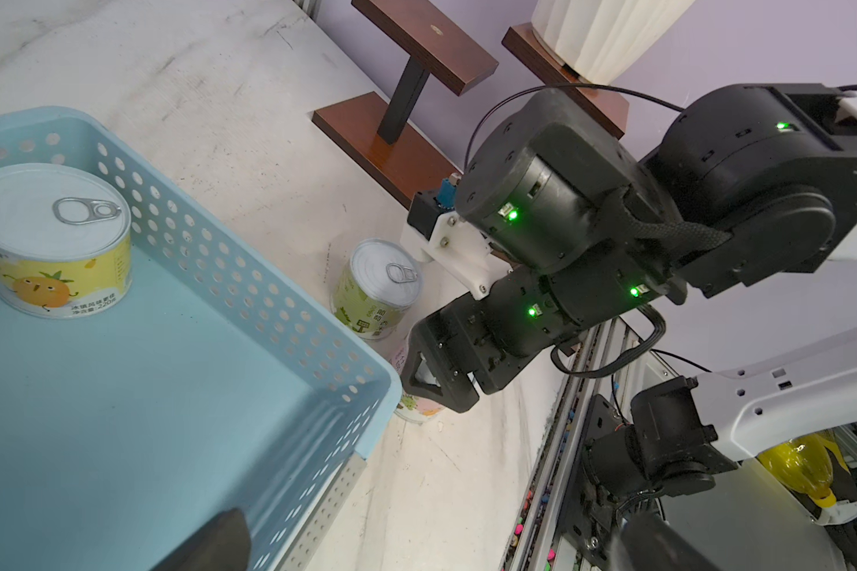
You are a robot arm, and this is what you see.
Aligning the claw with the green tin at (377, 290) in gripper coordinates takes 56 mm left and 54 mm down.
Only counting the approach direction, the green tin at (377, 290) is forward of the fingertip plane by 264 mm.
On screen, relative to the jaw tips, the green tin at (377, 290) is higher.
